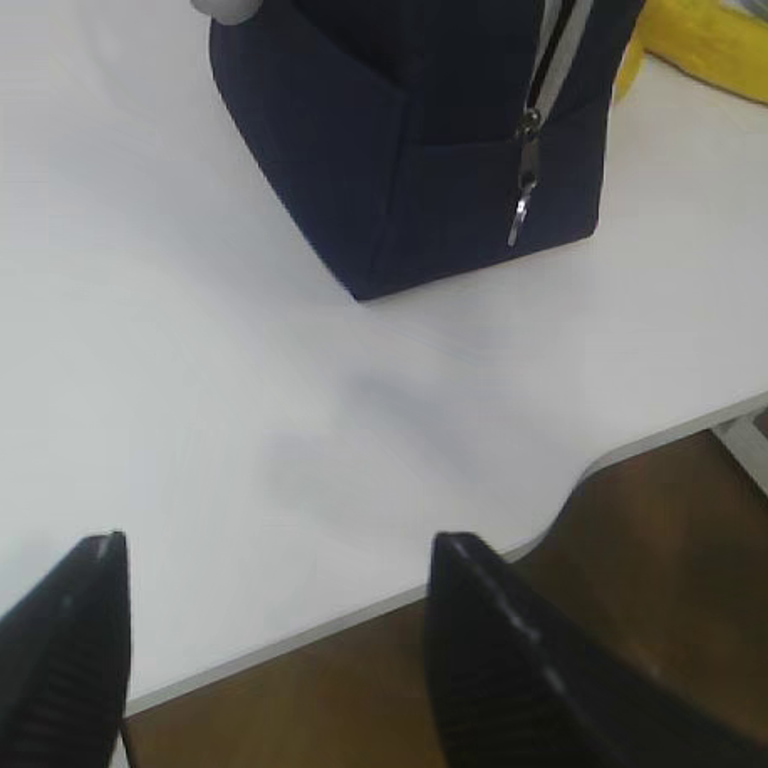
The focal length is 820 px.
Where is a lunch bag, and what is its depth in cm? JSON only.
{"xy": [425, 134], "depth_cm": 34.3}
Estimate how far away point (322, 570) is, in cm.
33.8
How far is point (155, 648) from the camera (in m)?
0.320
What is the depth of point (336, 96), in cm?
36.5
